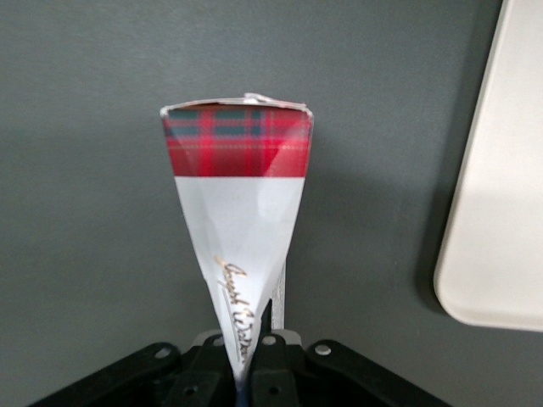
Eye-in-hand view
Looking at this photo, would you say point <134, 93> is nearer to the camera than the red-and-white cardboard cookie box? Reply YES or NO.
NO.
So how far is point <482, 354> from point <181, 36> (cm)? Number only.
30.5
Need depth of point <182, 376> from the camera. Report lengths in cm. Number only.
9.0
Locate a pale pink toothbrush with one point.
Not in this picture.
